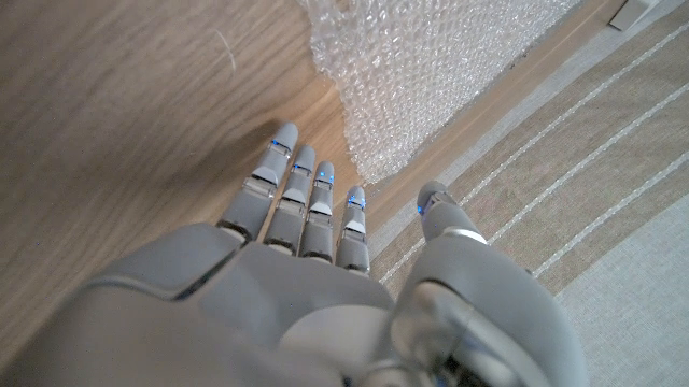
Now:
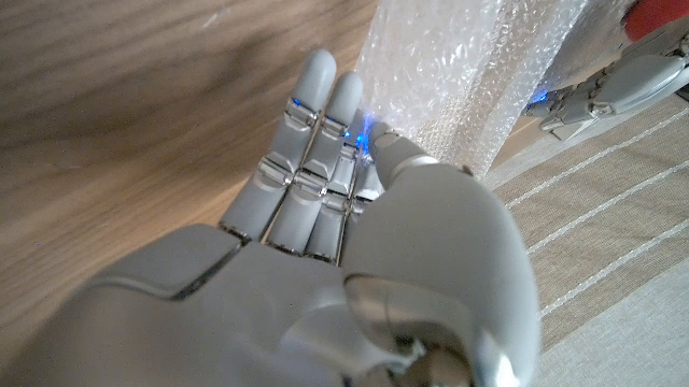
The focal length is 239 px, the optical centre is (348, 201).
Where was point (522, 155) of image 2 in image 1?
[574, 59]
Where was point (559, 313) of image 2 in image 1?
[623, 213]
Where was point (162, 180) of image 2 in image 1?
[306, 136]
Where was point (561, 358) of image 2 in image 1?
[627, 253]
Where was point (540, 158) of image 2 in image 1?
[596, 58]
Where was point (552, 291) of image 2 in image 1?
[616, 194]
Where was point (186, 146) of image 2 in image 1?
[326, 103]
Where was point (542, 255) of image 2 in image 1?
[602, 160]
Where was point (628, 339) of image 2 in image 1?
out of view
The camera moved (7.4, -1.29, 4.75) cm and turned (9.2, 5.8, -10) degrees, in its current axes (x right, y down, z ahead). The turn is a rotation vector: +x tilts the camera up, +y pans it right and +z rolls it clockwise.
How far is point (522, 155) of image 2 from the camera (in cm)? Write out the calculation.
Same point in image 1: (574, 59)
Lens distortion: small, but non-square pixels can throw off triangulation
Depth by eye ≈ 67.9 cm
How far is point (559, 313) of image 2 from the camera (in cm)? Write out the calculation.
Same point in image 1: (623, 213)
Lens distortion: small, but non-square pixels can throw off triangulation
Depth by eye ≈ 52.0 cm
